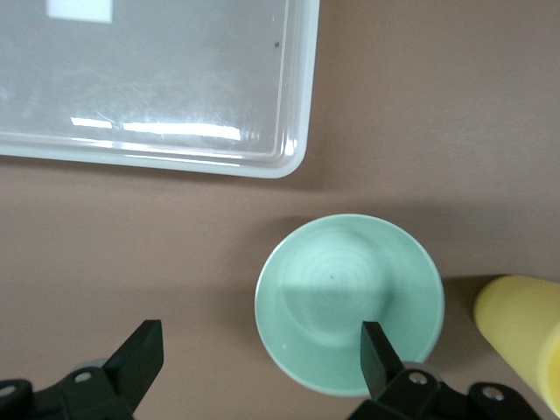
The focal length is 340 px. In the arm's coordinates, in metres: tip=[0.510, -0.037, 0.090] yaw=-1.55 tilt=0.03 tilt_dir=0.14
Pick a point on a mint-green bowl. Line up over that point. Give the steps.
Mint-green bowl: at (345, 270)
Spot straight below the gripper: (268, 295)
Error right in the image ≈ 0.057 m
Error up in the image ≈ 0.013 m
Image right, in the arm's axes = (cos(yaw), sin(yaw)) = (cos(-1.55), sin(-1.55)) = (0.021, -1.000)
Image up, in the arm's axes = (-sin(yaw), cos(yaw)) = (1.000, 0.021)
Move = error right · image right + error up · image up = 0.057 · (0.021, -1.000) + 0.013 · (1.000, 0.021) = (0.014, -0.057) m
Goal = tip + move = (0.510, -0.037) + (0.014, -0.057) = (0.524, -0.094) m
Length of the move = √(0.014² + (-0.057)²) = 0.059 m
Already lined up (within 0.02 m)? 0.059 ≥ 0.02, so no
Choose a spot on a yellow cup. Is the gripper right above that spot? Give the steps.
Yellow cup: at (518, 306)
Spot straight below the gripper: (268, 295)
Error right in the image ≈ 0.164 m
Error up in the image ≈ -0.004 m
Image right, in the arm's axes = (cos(yaw), sin(yaw)) = (cos(-1.55), sin(-1.55)) = (0.021, -1.000)
Image up, in the arm's axes = (-sin(yaw), cos(yaw)) = (1.000, 0.021)
Move = error right · image right + error up · image up = 0.164 · (0.021, -1.000) + (-0.004) · (1.000, 0.021) = (-0.001, -0.164) m
Goal = tip + move = (0.510, -0.037) + (-0.001, -0.164) = (0.509, -0.201) m
Length of the move = √((-0.001)² + (-0.164)²) = 0.164 m
Lined up (within 0.02 m)? 0.164 ≥ 0.02, so no
